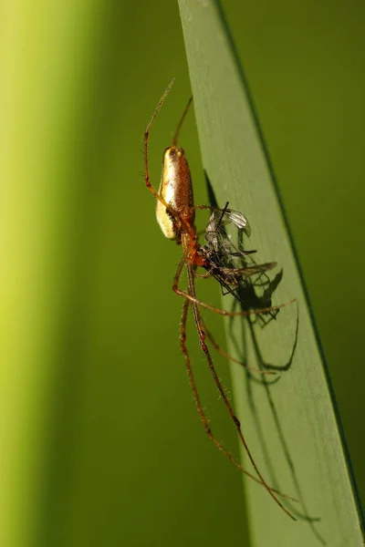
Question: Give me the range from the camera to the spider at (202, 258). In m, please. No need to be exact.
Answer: 0.09 m

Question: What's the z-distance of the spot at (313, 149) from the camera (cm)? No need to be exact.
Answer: 11 cm

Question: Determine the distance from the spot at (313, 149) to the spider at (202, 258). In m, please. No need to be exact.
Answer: 0.03 m

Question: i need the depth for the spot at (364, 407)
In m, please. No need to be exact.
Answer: 0.10 m

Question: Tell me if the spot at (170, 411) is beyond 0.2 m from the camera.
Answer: No

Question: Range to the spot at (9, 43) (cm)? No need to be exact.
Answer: 7 cm

